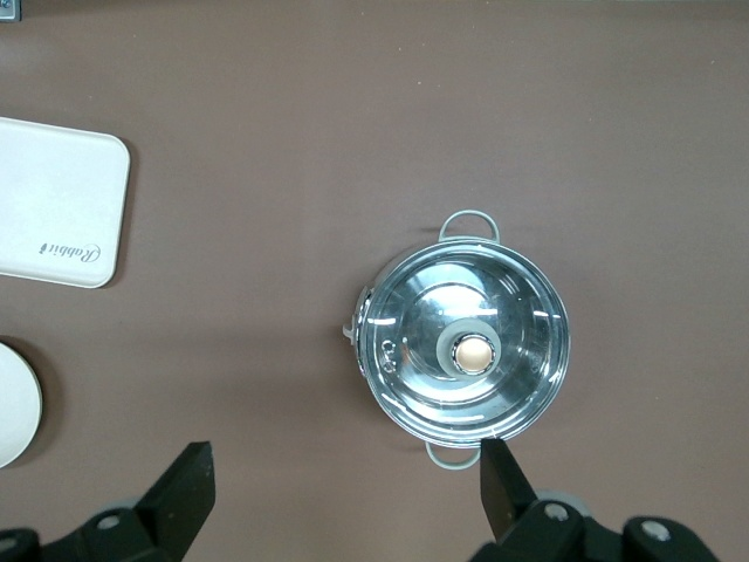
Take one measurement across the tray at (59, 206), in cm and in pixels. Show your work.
Actual size: about 22.1 cm
Edge pixels: (45, 281), (67, 128)
Size in the image = sqrt((67 - 45)^2 + (281 - 128)^2) = 155 px
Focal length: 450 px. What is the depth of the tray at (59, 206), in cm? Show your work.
Distance = focal length * actual size / size in the image = 450 * 22.1 / 155 = 64.2 cm
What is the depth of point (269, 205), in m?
0.65
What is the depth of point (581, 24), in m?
0.63
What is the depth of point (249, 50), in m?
0.64
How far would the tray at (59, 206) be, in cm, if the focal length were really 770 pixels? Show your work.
Distance = focal length * actual size / size in the image = 770 * 22.1 / 155 = 109.8 cm
